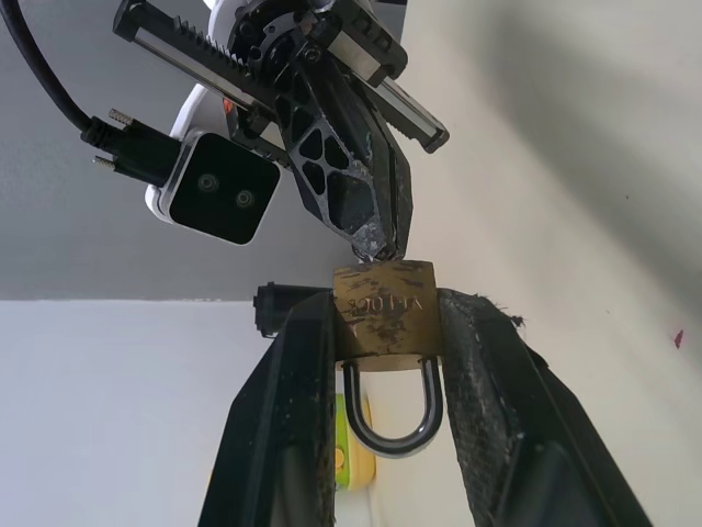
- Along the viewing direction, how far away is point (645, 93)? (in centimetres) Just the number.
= 17.0
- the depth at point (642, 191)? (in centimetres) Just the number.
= 17.2
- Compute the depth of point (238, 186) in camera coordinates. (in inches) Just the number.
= 6.9
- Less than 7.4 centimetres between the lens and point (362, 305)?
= No.
